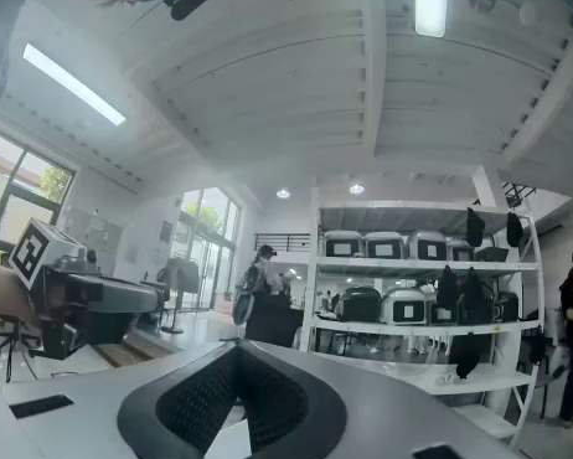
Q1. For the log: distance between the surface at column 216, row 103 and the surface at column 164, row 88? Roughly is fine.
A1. 2ft

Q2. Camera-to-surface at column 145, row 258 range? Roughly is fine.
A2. 9ft

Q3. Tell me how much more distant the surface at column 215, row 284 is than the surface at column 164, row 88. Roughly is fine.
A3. 13ft

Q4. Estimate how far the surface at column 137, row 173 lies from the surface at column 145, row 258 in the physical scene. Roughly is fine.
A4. 5ft

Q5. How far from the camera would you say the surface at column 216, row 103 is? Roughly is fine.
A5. 5ft

